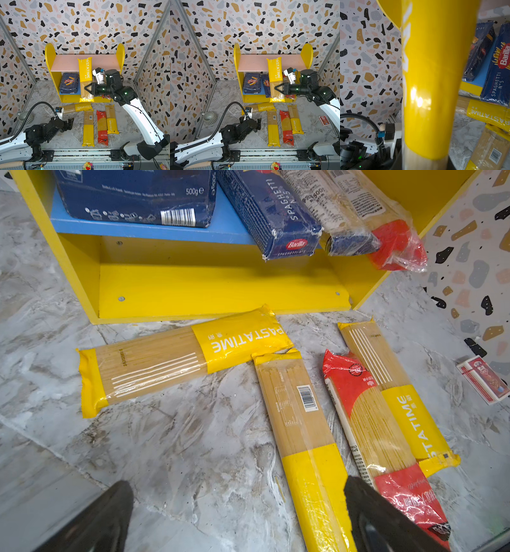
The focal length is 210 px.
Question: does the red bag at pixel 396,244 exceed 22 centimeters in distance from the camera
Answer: yes

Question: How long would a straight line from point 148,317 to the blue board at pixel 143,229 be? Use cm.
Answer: 13 centimeters

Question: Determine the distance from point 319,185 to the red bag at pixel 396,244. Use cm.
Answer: 13 centimeters

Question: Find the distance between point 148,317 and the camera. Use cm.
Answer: 33 centimeters

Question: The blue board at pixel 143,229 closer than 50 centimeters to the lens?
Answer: yes

